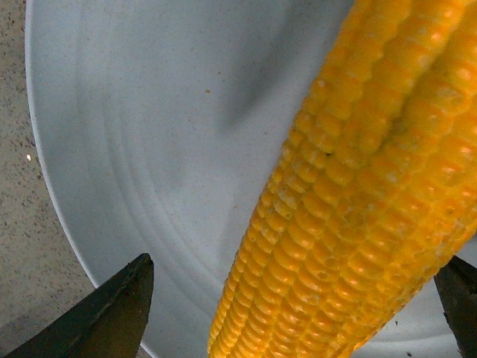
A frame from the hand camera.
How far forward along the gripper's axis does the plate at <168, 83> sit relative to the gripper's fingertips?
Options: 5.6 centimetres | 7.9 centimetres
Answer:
5.6 centimetres
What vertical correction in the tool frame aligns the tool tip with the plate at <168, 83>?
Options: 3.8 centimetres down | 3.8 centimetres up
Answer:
3.8 centimetres up
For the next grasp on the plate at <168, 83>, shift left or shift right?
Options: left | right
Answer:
left
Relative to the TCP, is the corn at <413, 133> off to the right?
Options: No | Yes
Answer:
Yes
